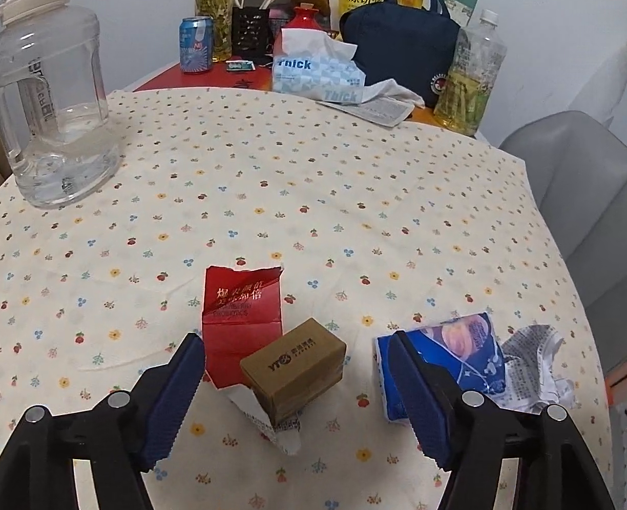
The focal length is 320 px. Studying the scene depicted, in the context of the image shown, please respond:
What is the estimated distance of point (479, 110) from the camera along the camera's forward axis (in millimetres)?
447

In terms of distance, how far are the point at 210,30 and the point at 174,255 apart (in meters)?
0.489

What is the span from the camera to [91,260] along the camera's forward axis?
7.64 inches

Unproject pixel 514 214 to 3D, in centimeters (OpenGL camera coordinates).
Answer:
(24.9, 5.0, -33.0)

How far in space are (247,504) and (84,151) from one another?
0.974 ft

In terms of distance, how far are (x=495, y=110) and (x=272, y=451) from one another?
1068mm

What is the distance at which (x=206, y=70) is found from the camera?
1.705ft

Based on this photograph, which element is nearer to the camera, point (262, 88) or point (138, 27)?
point (262, 88)

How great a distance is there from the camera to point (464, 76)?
0.413 m

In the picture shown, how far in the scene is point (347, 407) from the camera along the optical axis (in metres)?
0.160

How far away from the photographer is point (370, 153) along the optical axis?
353 millimetres

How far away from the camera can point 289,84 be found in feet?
1.352

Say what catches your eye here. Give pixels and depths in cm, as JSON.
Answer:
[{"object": "tabletop", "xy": [243, 214], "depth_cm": 25.1}, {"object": "brown box", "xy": [293, 372], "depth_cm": 13.5}]

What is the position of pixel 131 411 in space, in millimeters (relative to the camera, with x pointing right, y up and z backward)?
(-44, -38, -61)

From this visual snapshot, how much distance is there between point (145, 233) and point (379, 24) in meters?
0.509

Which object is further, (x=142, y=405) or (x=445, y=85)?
(x=445, y=85)

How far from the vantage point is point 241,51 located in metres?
0.612

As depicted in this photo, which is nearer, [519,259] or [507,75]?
[519,259]
